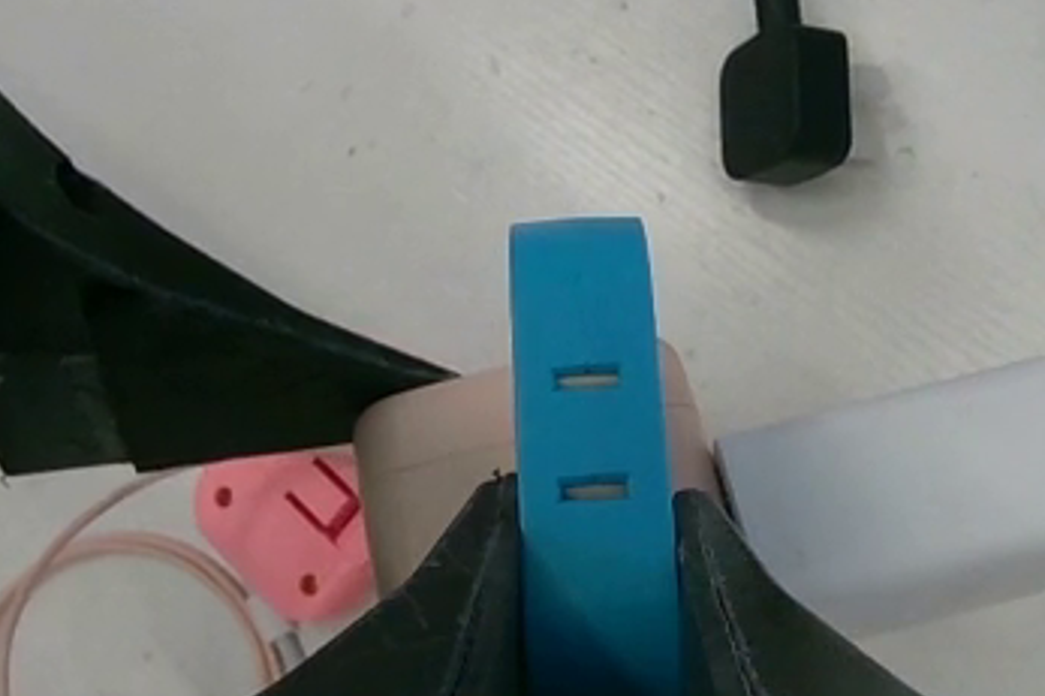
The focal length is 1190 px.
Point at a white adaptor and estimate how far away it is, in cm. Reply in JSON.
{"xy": [910, 492], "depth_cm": 19.3}
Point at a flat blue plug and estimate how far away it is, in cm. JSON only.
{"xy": [594, 480], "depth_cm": 12.7}
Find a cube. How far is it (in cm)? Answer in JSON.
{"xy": [429, 462], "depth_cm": 18.7}
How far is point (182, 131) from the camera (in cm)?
36.4
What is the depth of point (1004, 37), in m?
0.306
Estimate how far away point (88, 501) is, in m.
0.358
